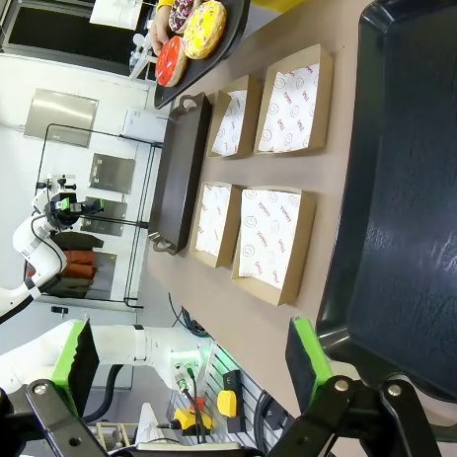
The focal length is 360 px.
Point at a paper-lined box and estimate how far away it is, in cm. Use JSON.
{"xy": [217, 214], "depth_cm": 64.3}
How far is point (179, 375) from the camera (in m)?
0.94
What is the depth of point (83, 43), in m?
3.85
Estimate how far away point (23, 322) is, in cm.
404.0
